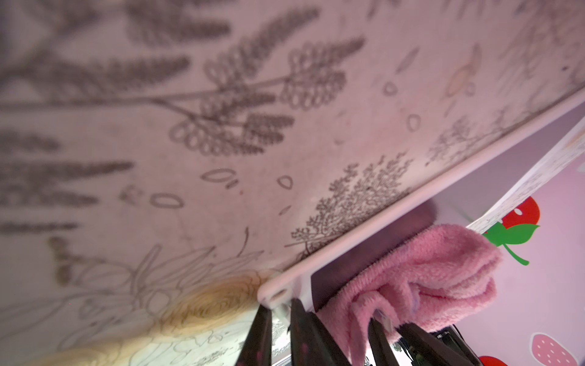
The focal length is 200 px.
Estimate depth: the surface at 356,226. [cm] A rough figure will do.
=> 9 cm, roughly.
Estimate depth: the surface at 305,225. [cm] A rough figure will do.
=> 7 cm, roughly.
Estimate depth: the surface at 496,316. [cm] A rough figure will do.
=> 50 cm, roughly.
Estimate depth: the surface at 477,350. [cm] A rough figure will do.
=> 54 cm, roughly.
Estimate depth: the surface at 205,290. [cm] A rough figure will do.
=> 6 cm, roughly.
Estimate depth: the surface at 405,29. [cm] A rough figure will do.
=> 4 cm, roughly.
